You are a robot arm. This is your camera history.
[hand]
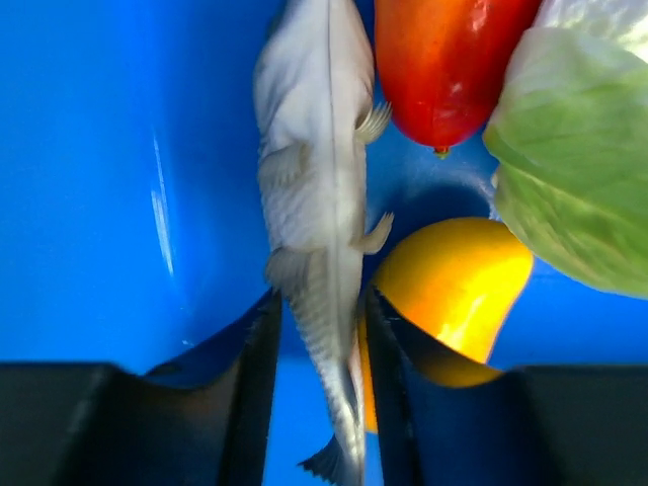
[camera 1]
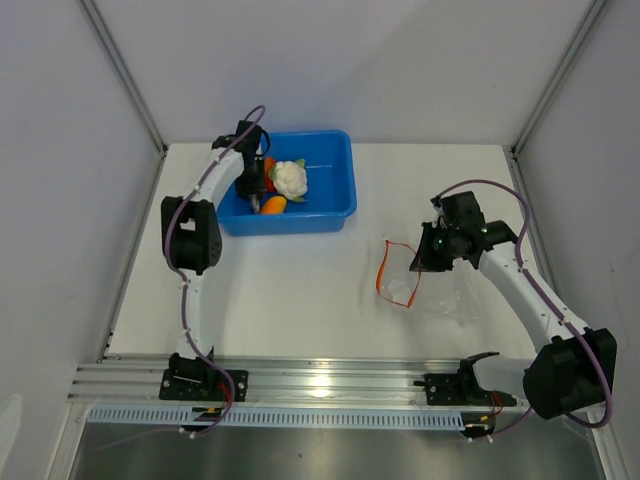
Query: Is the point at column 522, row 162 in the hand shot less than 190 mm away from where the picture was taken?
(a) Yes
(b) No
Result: a
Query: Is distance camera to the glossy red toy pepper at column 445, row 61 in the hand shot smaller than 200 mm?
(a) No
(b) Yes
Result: b
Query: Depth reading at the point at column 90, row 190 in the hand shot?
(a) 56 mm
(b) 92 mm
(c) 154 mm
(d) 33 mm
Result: c
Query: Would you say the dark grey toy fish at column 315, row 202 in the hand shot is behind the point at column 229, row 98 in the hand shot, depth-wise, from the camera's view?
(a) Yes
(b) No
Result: b
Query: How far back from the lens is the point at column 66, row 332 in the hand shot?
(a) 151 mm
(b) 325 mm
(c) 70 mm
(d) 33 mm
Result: a
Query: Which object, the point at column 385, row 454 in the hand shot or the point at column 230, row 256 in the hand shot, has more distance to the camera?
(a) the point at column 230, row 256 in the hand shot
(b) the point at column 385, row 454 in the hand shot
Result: a
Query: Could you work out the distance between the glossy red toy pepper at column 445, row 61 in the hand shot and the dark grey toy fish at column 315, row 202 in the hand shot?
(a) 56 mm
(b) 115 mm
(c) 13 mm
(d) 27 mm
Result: a
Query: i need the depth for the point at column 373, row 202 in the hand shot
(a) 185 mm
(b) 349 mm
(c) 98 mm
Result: a
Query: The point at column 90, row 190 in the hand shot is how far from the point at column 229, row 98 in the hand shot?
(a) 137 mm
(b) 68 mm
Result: b
